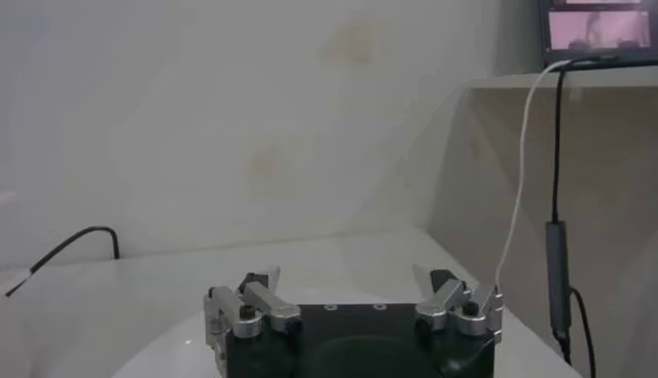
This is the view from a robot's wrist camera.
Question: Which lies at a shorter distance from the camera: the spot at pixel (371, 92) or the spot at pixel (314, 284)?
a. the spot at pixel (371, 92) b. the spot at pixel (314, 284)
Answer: b.

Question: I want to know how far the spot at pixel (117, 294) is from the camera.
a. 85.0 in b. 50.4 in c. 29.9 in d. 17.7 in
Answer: d.

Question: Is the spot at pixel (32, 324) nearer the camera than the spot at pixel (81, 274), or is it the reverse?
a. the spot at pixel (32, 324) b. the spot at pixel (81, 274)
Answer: a.

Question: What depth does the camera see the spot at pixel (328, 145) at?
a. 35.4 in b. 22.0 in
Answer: b.

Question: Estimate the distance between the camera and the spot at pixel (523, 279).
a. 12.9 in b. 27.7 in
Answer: b.

